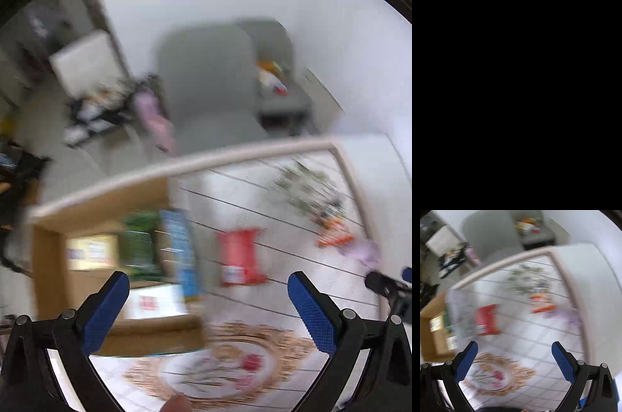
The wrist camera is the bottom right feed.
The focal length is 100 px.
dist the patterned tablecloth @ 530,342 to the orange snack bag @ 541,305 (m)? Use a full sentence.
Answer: The orange snack bag @ 541,305 lies at a distance from the patterned tablecloth @ 530,342 of about 0.128 metres.
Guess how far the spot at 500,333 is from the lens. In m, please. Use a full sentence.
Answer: The spot at 500,333 has a depth from the camera of 0.324 metres.
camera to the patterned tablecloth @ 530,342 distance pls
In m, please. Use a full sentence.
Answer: The patterned tablecloth @ 530,342 sits 0.309 metres from the camera.
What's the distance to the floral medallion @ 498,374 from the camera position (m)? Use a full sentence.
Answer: The depth of the floral medallion @ 498,374 is 0.305 metres.
